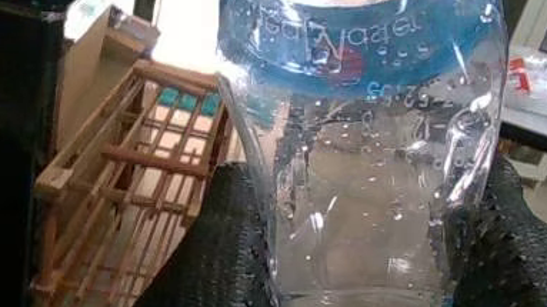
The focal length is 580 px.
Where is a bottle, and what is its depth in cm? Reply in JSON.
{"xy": [362, 39], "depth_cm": 8.6}
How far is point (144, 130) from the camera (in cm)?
107.0
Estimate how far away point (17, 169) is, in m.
0.801
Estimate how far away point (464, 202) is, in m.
0.080
